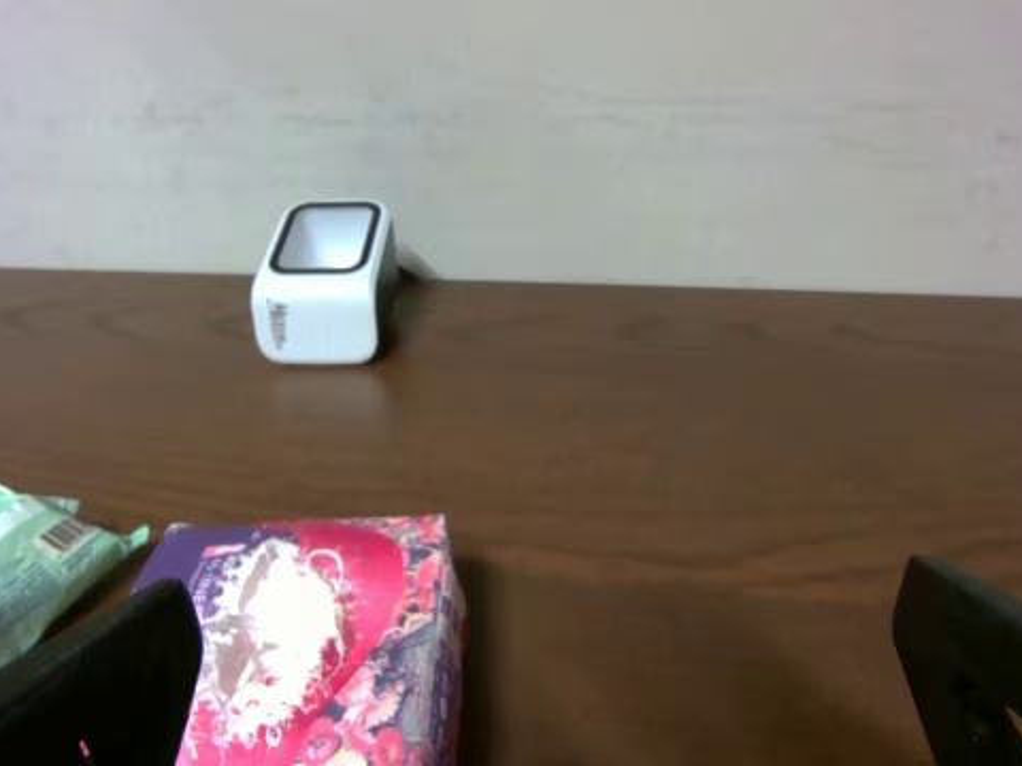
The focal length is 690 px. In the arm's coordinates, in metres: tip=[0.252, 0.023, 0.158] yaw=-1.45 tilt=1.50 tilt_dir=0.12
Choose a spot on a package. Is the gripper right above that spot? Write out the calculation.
Package: pixel (328, 598)
Spot straight below the gripper: below the picture
Error right in the picture ≈ -0.074 m
Error up in the picture ≈ 0.107 m
Picture right, in the arm's axes = (cos(yaw), sin(yaw)) = (cos(-1.45), sin(-1.45)) = (0.121, -0.993)
Picture up, in the arm's axes = (-sin(yaw), cos(yaw)) = (0.993, 0.121)
Move = error right · picture right + error up · picture up = -0.074 · (0.121, -0.993) + 0.107 · (0.993, 0.121) = (0.097, 0.086) m
New position = tip + move = (0.252, 0.023) + (0.097, 0.086) = (0.349, 0.109) m
Distance to move = √(0.097² + 0.086²) = 0.130 m
Lined up (within 0.02 m)? 0.130 ≥ 0.02, so no
